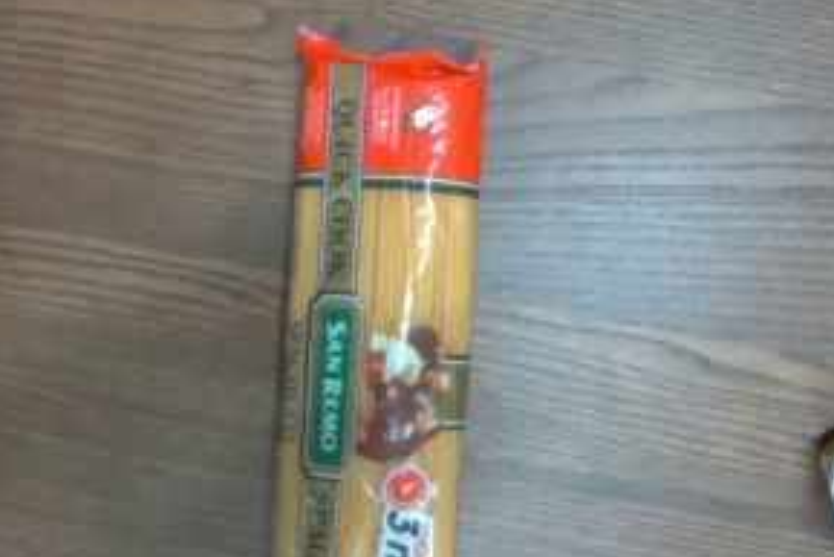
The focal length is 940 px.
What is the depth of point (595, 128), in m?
0.448
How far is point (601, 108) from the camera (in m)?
0.448
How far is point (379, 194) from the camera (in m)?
0.409
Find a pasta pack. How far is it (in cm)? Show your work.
Pixel: (391, 142)
Edges: (283, 386), (464, 396)
Span in the image = sqrt((464 - 283)^2 + (396 - 386)^2) = 181 px
Actual span ≈ 8.1 cm
Distance from the camera = focal length * actual span / span in the image = 940 * 8.1 / 181 = 42.1 cm
